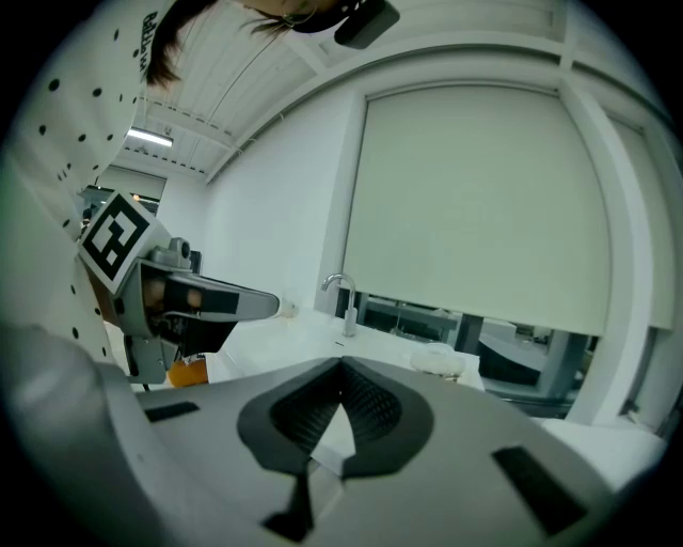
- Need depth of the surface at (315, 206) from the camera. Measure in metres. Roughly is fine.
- Approximately 0.90 metres.
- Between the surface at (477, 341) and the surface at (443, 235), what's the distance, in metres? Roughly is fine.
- My estimate is 0.53 metres.
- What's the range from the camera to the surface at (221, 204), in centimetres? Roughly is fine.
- Roughly 192 centimetres.
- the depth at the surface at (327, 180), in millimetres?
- About 872 millimetres.
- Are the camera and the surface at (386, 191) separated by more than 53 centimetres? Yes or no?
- yes
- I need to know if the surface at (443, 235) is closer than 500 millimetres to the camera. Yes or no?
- no
